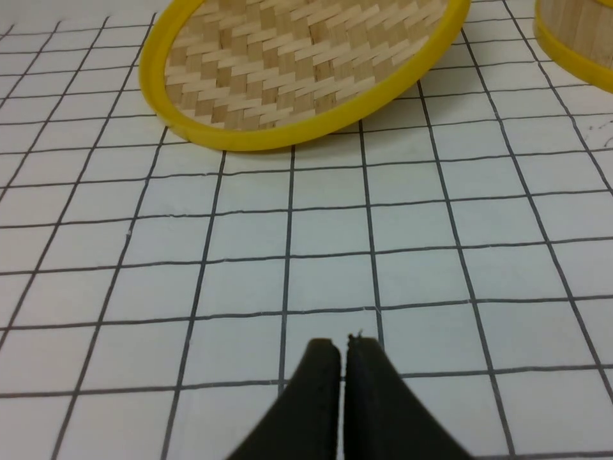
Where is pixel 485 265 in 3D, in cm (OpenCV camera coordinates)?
(9.5, 1.9, 30.1)

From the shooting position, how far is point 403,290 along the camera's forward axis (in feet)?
0.96

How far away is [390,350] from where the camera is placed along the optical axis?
26.6 centimetres

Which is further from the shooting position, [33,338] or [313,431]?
[33,338]

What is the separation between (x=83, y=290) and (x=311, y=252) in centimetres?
11.9

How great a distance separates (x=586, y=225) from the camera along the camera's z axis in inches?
12.51

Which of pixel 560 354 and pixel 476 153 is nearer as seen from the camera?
pixel 560 354

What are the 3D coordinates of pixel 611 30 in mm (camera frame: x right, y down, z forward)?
(203, -133, 380)

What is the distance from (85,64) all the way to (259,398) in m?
0.35

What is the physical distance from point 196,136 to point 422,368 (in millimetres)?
219

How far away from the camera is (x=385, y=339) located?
0.27 metres

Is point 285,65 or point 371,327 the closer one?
point 371,327

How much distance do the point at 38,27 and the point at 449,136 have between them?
389 mm

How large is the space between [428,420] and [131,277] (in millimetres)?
250

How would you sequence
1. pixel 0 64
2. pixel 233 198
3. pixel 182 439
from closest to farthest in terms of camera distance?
pixel 182 439, pixel 233 198, pixel 0 64

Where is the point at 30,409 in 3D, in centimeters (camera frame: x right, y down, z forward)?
(-11.9, 7.8, 25.5)

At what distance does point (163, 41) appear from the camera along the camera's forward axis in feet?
1.51

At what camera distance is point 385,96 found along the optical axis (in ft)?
1.17

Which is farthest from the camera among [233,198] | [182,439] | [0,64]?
[0,64]

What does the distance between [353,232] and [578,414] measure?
0.14 metres

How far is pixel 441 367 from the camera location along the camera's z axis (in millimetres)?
258

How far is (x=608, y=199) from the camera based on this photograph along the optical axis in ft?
1.09

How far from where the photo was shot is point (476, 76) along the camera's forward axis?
0.44 metres
